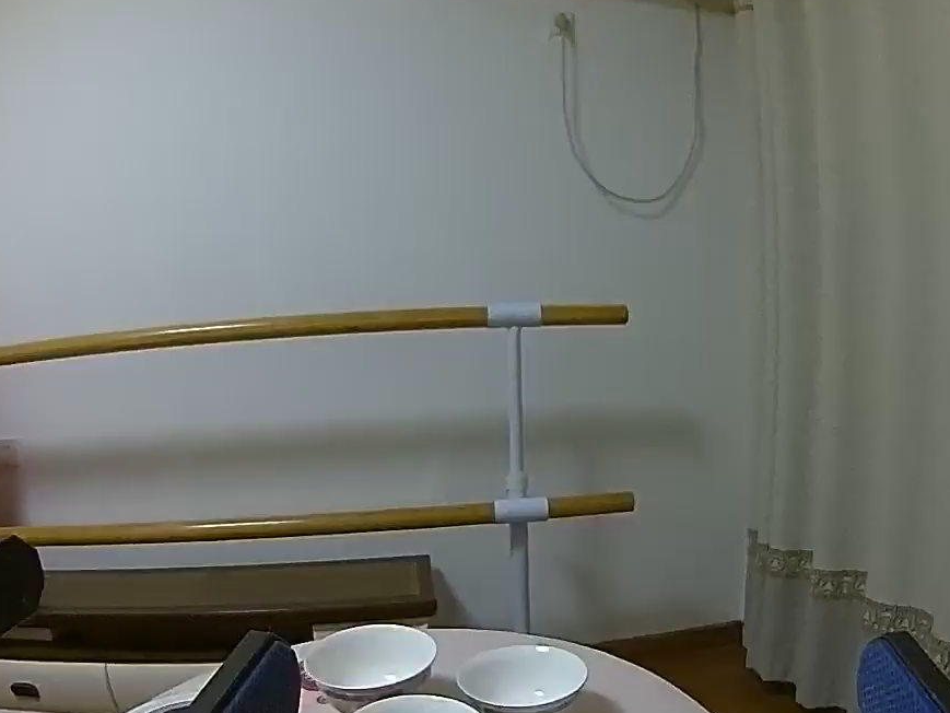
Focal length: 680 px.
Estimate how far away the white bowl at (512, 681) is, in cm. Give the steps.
Actual size ≈ 11.6 cm
Edges: (457, 682), (585, 682)
Size in pixels = 585 − 457 = 128 px
Depth = focal length × actual size ÷ size in pixels = 680 × 11.6 ÷ 128 = 61.6 cm
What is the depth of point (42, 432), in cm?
147.1
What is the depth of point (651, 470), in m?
2.041
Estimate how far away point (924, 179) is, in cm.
123.5
